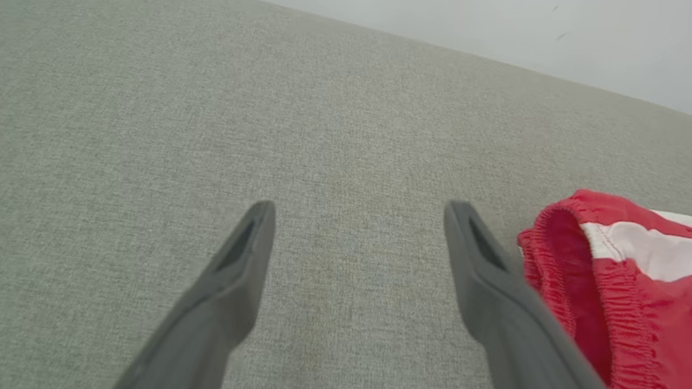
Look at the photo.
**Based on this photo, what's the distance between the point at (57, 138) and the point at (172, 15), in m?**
about 0.163 meters

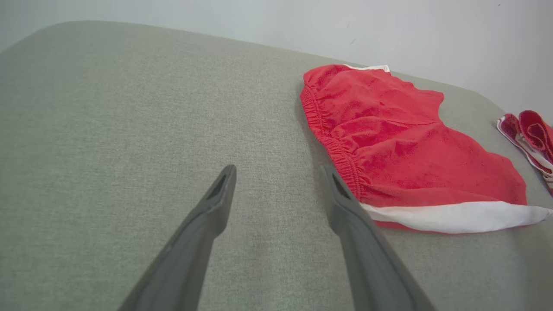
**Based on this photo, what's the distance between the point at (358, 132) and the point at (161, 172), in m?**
about 0.194 meters

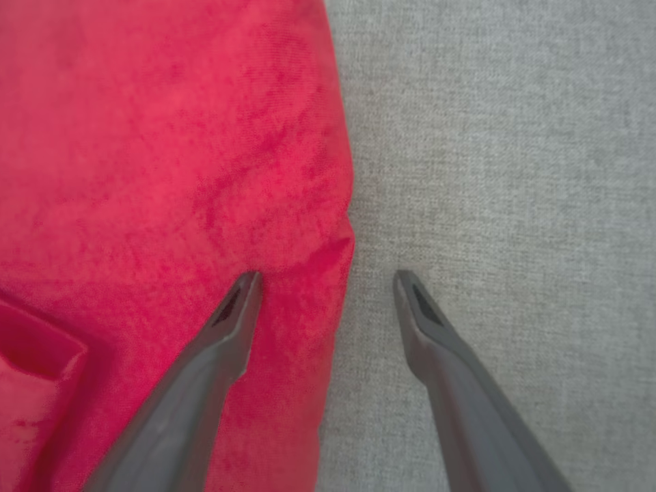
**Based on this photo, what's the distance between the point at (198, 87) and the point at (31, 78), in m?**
about 0.064 meters

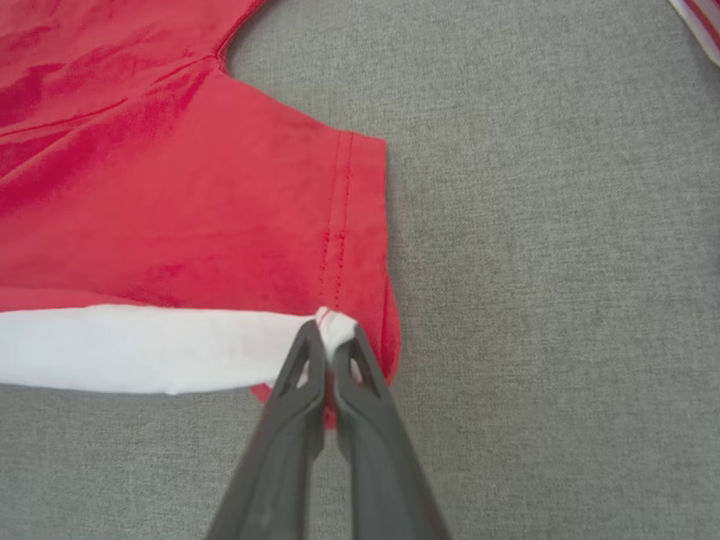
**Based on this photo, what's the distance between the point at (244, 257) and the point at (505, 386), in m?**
about 0.107 meters

